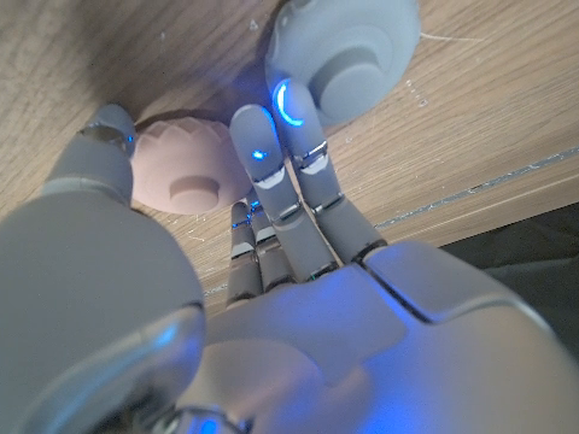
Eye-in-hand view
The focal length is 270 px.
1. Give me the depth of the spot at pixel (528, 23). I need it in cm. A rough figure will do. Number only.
13
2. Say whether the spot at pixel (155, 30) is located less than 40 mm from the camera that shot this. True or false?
False
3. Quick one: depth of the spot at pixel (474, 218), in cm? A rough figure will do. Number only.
41
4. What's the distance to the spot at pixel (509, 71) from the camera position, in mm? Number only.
157
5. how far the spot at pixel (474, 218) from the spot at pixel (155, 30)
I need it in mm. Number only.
450
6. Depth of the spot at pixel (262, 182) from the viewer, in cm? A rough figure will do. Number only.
11
